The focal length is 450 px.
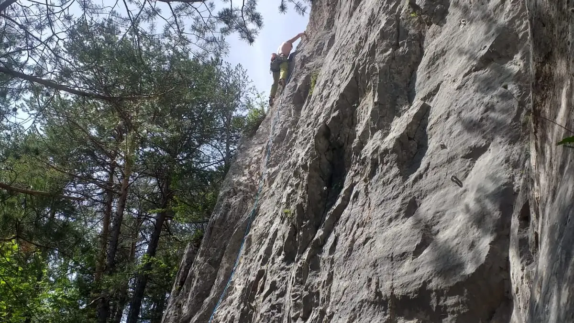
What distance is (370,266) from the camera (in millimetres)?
3613

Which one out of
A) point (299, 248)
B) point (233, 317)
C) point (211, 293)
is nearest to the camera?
point (299, 248)

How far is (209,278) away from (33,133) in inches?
160

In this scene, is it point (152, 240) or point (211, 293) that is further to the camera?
point (152, 240)

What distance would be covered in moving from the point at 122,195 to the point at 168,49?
6.63 meters

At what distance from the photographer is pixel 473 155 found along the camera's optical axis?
3.06m

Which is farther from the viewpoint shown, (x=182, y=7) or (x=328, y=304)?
(x=182, y=7)

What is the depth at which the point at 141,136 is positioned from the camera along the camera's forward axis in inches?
300

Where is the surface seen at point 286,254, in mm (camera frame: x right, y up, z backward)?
(-3, -1124, -5383)

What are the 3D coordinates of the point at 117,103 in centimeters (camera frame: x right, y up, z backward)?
(-231, 80, -611)

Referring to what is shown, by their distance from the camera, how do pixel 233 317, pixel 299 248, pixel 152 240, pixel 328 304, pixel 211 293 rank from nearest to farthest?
pixel 328 304 < pixel 299 248 < pixel 233 317 < pixel 211 293 < pixel 152 240

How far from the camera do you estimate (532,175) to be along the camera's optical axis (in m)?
2.36

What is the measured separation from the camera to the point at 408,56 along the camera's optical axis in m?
4.69

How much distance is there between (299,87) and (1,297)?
25.1 ft

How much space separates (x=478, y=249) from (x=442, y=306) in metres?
0.43

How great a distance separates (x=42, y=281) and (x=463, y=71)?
11.5 meters

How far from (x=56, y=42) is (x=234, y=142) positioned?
862 cm

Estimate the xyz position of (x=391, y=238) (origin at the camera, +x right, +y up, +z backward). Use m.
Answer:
(0.82, -0.60, -3.49)

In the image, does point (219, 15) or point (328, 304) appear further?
point (219, 15)

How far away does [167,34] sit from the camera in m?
6.29

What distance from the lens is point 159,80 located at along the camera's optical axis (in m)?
6.64

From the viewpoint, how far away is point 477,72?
340cm

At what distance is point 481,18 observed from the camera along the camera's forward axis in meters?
3.68
